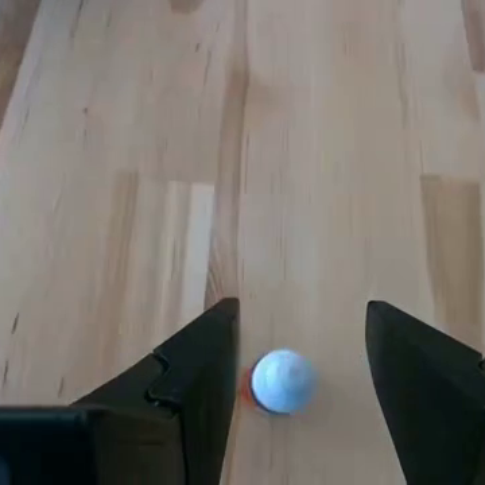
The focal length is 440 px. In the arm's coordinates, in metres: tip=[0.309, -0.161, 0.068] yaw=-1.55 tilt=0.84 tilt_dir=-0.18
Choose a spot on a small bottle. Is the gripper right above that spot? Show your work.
Small bottle: pixel (282, 379)
Where the gripper would land: (288, 344)
Error right in the picture ≈ -0.003 m
Error up in the picture ≈ -0.010 m
Picture right, in the arm's axes = (cos(yaw), sin(yaw)) = (cos(-1.55), sin(-1.55)) = (0.021, -1.000)
Picture up, in the arm's axes = (-sin(yaw), cos(yaw)) = (1.000, 0.021)
Move = error right · picture right + error up · picture up = -0.003 · (0.021, -1.000) + (-0.010) · (1.000, 0.021) = (-0.010, 0.003) m
New position = tip + move = (0.309, -0.161) + (-0.010, 0.003) = (0.299, -0.158) m
Length of the move = √((-0.010)² + 0.003²) = 0.010 m
Lined up (within 0.02 m)? 0.010 < 0.02, so yes
